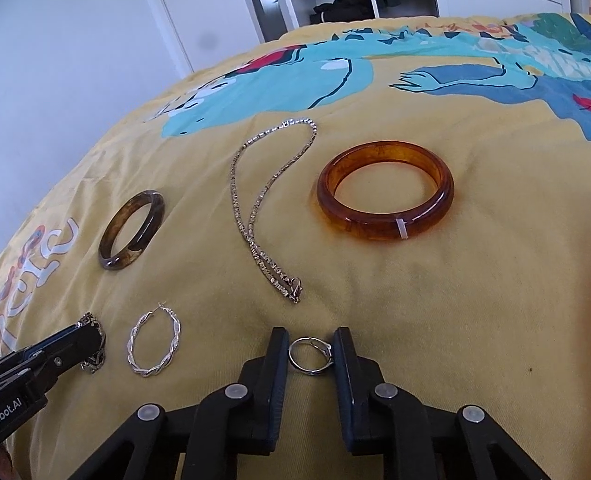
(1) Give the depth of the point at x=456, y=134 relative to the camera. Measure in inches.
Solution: 6.3
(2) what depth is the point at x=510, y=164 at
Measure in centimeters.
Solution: 12.8
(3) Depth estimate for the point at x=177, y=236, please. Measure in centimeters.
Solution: 17.4
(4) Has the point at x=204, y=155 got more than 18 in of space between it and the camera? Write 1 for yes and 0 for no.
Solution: 0
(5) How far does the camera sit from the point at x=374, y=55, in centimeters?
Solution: 35.7
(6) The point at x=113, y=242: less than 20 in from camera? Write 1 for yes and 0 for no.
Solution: 1
